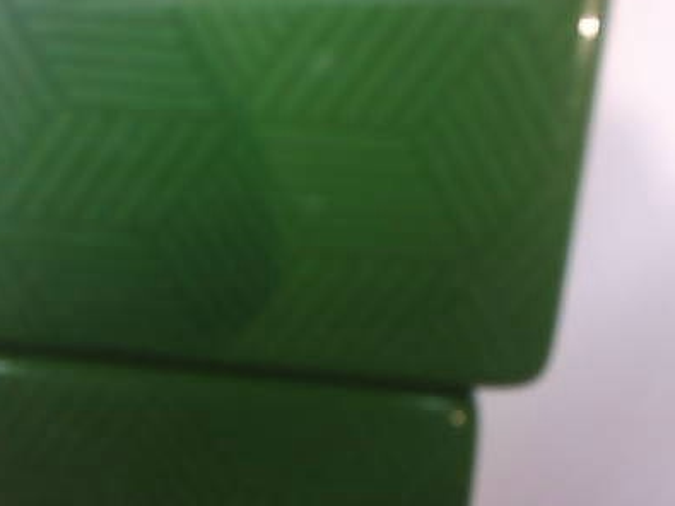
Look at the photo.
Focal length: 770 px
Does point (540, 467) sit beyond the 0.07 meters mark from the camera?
yep
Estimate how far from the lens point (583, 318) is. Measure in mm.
About 94 millimeters from the camera.
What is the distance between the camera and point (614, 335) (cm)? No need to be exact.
Roughly 9 centimeters from the viewpoint.
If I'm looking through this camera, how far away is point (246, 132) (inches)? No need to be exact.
Somewhere near 2 inches.
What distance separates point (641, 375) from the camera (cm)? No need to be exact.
Maybe 9 centimeters.
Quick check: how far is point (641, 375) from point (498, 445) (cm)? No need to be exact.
Looks like 2 centimeters.
